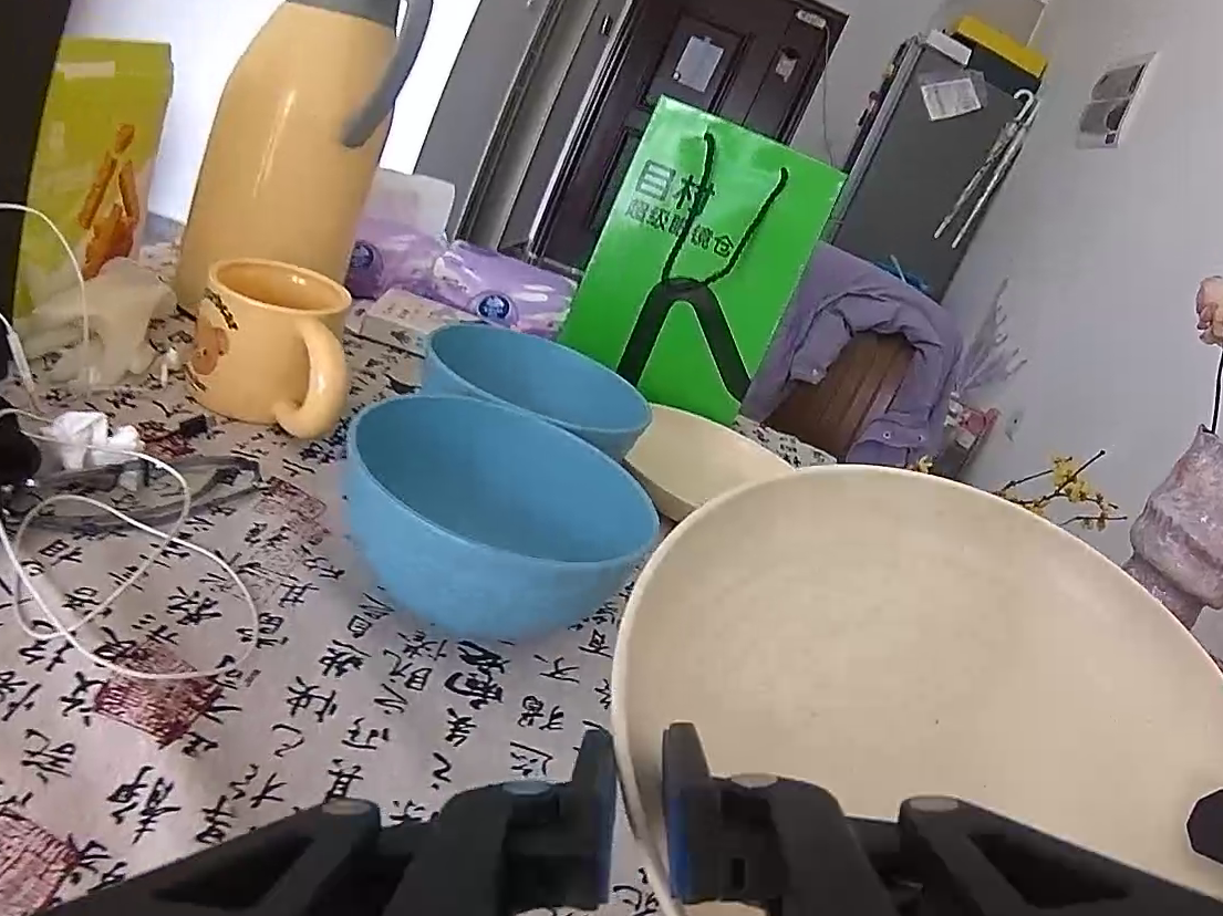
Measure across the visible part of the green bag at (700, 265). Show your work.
Physical size: about 16.7 cm
Edge pixels: (606, 224), (787, 304)
Apparent size = sqrt((787 - 606)^2 + (304 - 224)^2) = 198 px
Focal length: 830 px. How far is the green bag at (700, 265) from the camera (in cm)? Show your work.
Depth = focal length * physical size / apparent size = 830 * 16.7 / 198 = 70.0 cm
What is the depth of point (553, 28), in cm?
348.7
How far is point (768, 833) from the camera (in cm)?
9.5
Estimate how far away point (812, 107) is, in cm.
424.0
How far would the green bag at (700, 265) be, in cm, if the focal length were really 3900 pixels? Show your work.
Depth = focal length * physical size / apparent size = 3900 * 16.7 / 198 = 328.9 cm
